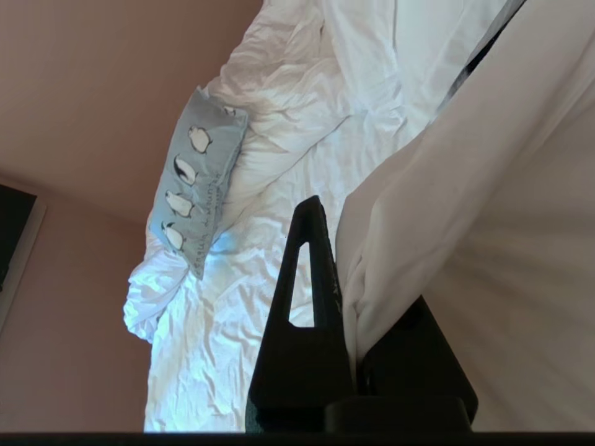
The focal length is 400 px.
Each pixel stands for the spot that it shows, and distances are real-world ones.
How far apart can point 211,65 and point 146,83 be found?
0.397 meters

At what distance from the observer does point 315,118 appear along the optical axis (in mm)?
1069

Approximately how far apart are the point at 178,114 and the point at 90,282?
1.220 m

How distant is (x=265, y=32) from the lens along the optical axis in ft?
4.757

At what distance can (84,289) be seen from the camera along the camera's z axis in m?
2.513

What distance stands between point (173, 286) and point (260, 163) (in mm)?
699

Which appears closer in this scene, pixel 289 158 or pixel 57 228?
pixel 289 158

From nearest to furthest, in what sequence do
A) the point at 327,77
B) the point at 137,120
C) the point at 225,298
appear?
1. the point at 327,77
2. the point at 225,298
3. the point at 137,120

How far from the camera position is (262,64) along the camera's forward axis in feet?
4.261

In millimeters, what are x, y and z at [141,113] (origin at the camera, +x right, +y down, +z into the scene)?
(-965, -680, 2469)

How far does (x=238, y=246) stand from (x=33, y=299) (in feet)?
5.453

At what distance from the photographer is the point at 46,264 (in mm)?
2463

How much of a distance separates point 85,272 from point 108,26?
1.492 m

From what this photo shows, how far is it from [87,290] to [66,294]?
129 millimetres

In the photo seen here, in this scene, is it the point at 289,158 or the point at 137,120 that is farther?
the point at 137,120

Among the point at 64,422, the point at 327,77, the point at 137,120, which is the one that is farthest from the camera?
the point at 137,120

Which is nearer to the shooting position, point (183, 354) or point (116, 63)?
point (183, 354)

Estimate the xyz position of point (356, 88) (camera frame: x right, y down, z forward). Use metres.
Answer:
(0.138, -0.315, 0.930)

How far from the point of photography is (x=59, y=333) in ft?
7.451

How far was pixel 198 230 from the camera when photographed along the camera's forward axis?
1.324 metres

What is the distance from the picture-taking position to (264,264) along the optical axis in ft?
3.867

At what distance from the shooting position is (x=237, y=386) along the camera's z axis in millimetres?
1071

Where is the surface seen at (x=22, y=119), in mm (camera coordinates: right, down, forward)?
(-1612, -609, 2341)
